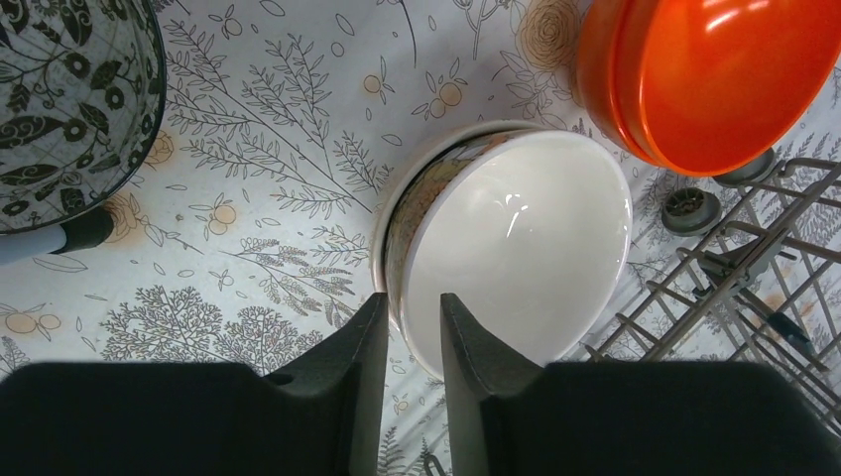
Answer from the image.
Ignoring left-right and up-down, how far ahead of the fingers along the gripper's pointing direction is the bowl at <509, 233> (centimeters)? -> Approx. 7 cm
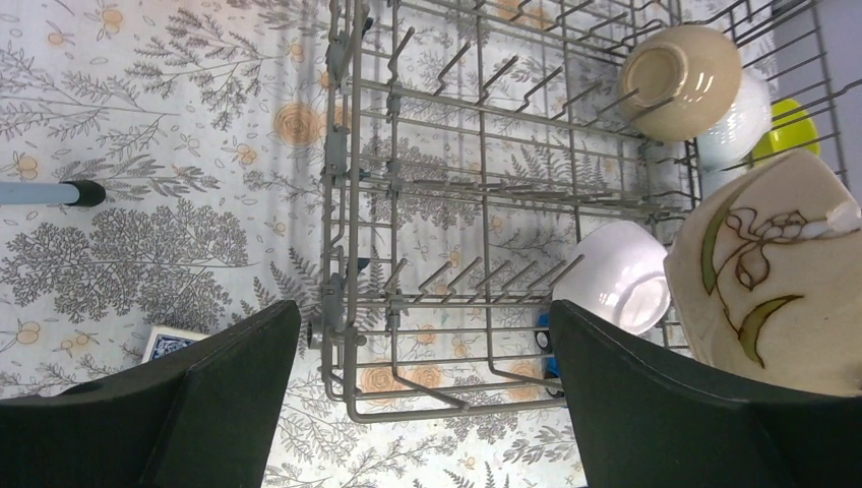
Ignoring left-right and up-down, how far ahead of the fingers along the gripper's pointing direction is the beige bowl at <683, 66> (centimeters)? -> Approx. 30 cm
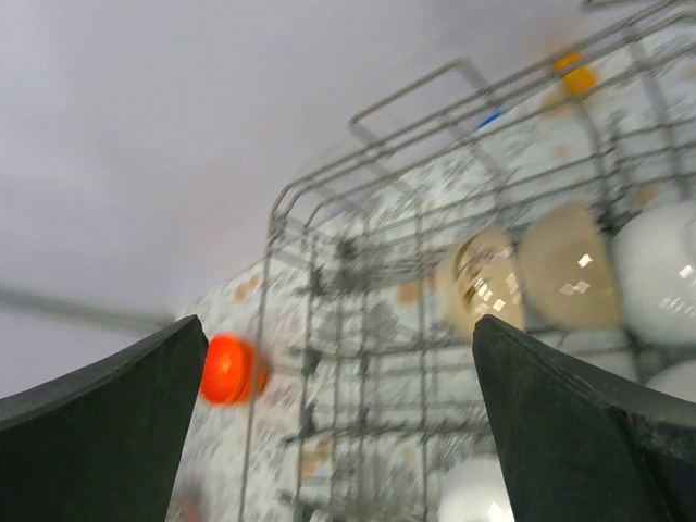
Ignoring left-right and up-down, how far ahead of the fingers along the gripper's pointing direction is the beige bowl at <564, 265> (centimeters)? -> Approx. 16 cm
